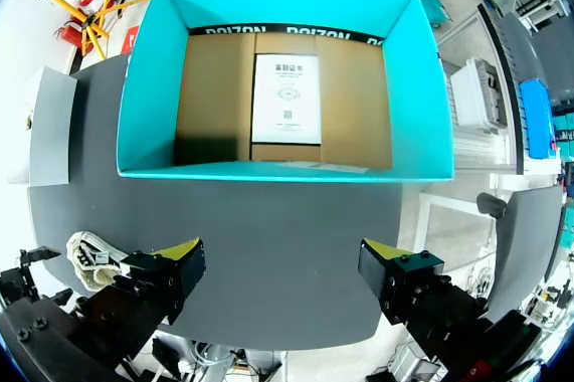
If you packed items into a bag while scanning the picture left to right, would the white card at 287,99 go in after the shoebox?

yes

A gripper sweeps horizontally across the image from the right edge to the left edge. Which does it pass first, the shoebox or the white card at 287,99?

the white card

